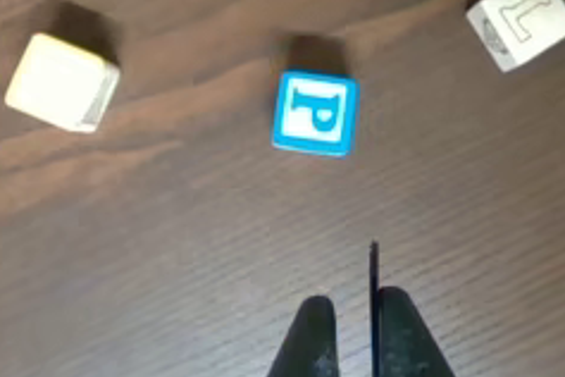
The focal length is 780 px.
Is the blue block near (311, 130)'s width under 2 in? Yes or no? yes
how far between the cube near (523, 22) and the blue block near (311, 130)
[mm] 96 mm
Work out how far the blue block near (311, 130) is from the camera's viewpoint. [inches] 12.0 in
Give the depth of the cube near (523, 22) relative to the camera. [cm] 31.3 cm
